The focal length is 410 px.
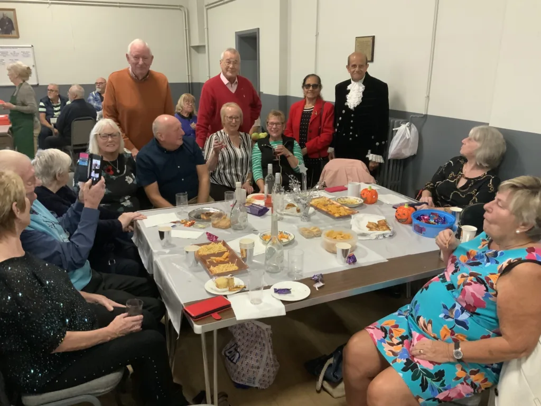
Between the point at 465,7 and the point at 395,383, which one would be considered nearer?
the point at 395,383

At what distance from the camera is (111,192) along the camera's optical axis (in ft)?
8.69

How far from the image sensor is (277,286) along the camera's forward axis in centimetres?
159

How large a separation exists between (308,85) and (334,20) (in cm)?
110

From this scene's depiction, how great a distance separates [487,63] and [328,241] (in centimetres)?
207

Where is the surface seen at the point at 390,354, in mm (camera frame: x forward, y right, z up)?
(1556, 459, -583)

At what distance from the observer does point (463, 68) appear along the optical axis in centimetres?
315

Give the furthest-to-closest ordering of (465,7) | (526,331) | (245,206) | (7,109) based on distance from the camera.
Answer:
1. (7,109)
2. (465,7)
3. (245,206)
4. (526,331)

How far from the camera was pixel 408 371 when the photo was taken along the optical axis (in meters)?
1.47

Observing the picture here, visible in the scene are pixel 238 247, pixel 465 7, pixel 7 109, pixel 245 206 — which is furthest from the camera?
pixel 7 109

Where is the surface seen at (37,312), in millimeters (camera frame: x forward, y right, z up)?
(1322, -761, -356)

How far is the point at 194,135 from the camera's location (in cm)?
477

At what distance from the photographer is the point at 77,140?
5.20 meters

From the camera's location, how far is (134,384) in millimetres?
2025

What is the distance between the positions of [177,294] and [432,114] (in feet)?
9.27

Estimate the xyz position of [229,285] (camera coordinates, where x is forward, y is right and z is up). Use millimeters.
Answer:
(1580, -162, -322)

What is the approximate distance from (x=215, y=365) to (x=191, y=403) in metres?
0.40

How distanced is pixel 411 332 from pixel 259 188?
1.90 m

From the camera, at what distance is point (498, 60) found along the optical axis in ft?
9.03

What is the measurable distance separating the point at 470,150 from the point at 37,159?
2565 millimetres

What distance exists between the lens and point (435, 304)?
1.53 m

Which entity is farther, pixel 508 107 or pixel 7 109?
pixel 7 109

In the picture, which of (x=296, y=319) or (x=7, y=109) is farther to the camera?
(x=7, y=109)
